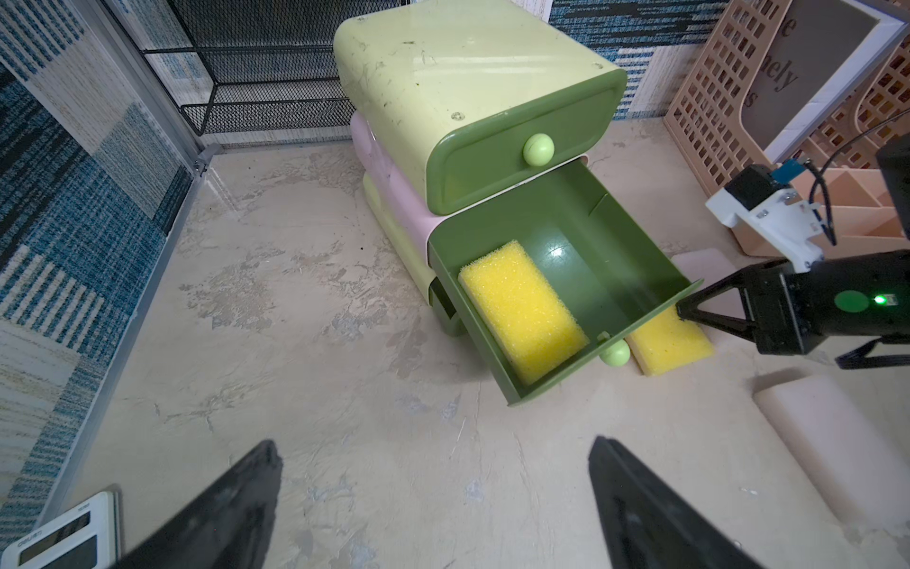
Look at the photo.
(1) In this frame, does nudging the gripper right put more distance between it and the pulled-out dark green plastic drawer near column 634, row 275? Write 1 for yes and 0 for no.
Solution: 0
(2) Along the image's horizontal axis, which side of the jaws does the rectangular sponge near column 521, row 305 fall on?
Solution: Right
